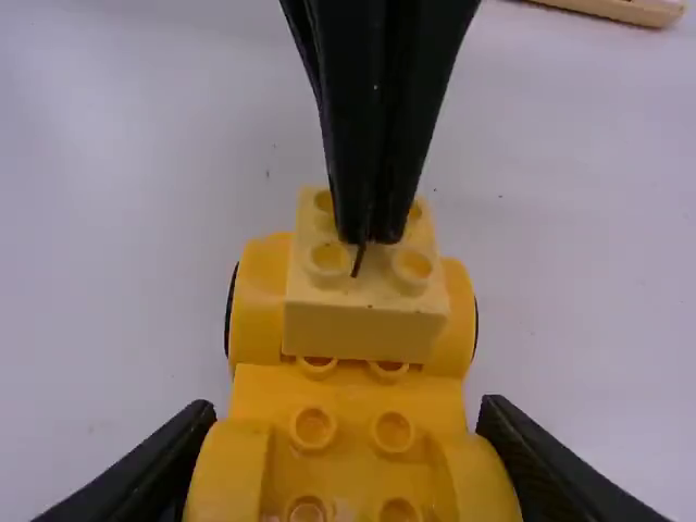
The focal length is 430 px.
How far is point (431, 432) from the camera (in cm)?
8.7
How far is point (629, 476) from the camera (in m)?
0.113
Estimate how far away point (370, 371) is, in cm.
9.6
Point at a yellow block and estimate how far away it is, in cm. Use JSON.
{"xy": [385, 314], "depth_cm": 8.3}
